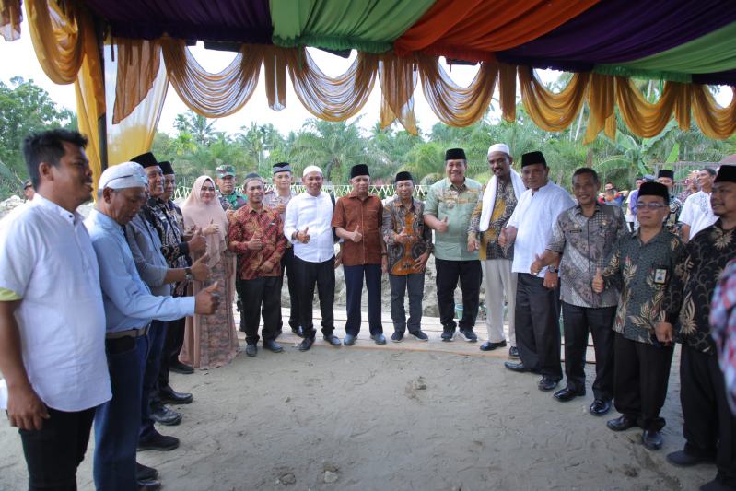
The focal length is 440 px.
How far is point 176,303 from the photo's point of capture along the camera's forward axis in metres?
2.00

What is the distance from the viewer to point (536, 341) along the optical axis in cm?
378

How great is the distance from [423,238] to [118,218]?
3.31m

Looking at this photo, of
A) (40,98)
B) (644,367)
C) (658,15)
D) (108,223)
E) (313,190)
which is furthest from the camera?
(40,98)

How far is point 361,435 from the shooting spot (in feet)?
9.84

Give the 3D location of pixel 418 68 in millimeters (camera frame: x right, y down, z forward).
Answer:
(498, -1737, 4293)

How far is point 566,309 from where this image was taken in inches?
134

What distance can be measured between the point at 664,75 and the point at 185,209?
5372mm

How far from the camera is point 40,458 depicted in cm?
160

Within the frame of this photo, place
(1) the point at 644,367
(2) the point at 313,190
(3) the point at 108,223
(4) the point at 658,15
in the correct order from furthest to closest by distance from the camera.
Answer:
(2) the point at 313,190, (4) the point at 658,15, (1) the point at 644,367, (3) the point at 108,223

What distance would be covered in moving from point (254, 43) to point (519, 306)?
3369 millimetres

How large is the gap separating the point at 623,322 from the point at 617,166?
20.6 metres

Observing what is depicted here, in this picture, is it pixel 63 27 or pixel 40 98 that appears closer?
pixel 63 27

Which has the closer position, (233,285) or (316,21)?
(316,21)

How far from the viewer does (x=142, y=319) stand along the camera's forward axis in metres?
2.01

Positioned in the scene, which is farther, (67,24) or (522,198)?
(522,198)

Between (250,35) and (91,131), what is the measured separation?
1.57m

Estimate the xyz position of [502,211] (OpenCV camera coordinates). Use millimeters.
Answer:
(1337, -339, 4344)

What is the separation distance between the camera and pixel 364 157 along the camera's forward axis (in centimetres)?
2942

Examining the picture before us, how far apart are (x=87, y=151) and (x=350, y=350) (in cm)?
301

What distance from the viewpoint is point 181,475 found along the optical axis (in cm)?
255

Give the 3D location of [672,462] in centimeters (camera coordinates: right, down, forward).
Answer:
(184, 131, 264)

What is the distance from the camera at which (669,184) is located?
662 centimetres
